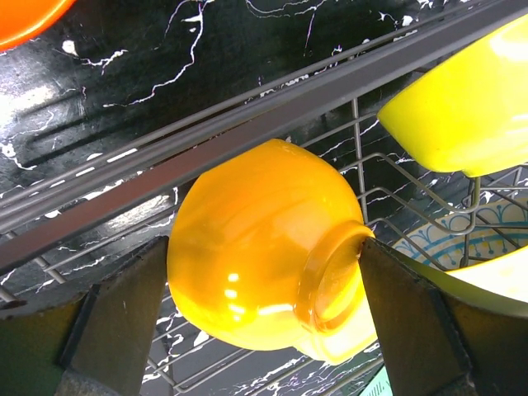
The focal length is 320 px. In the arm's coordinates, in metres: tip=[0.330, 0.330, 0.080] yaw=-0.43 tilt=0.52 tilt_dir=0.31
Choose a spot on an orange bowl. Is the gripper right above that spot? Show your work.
Orange bowl: at (25, 18)
Spot straight below the gripper: (263, 243)
Offset right in the picture ≈ -0.068 m
Offset up in the picture ≈ 0.091 m
Picture right, in the arm's axes = (cos(yaw), sin(yaw)) = (cos(-0.43), sin(-0.43)) = (0.909, -0.417)
Picture up, in the arm's axes = (-sin(yaw), cos(yaw)) = (0.417, 0.909)
Move = offset right · picture right + offset up · picture up = -0.068 · (0.909, -0.417) + 0.091 · (0.417, 0.909) = (-0.024, 0.111) m
Target = tip + move = (0.330, 0.330) + (-0.024, 0.111) = (0.306, 0.441) m
Distance to move = √((-0.024)² + 0.111²) = 0.114 m
Lined up (within 0.02 m)? 0.114 ≥ 0.02, so no
